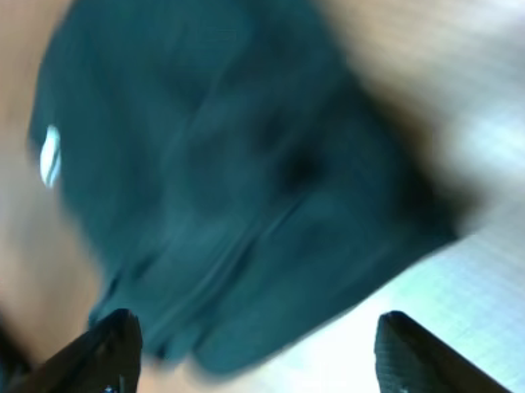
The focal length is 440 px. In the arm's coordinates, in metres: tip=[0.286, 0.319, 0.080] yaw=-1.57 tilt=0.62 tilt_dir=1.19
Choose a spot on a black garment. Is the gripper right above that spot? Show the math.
Black garment: at (247, 193)
Spot straight below the gripper: (372, 237)
Gap right in the image ≈ -0.052 m
Gap up in the image ≈ 0.009 m
Image right, in the arm's axes = (cos(yaw), sin(yaw)) = (cos(-1.57), sin(-1.57)) = (0.001, -1.000)
Image up, in the arm's axes = (-sin(yaw), cos(yaw)) = (1.000, 0.001)
Move = gap right × image right + gap up × image up = -0.052 × (0.001, -1.000) + 0.009 × (1.000, 0.001) = (0.009, 0.052) m
Target = tip + move = (0.286, 0.319) + (0.009, 0.052) = (0.295, 0.371) m
Length of the move = √(0.009² + 0.052²) = 0.053 m
Lined up (within 0.02 m)? 0.053 ≥ 0.02, so no
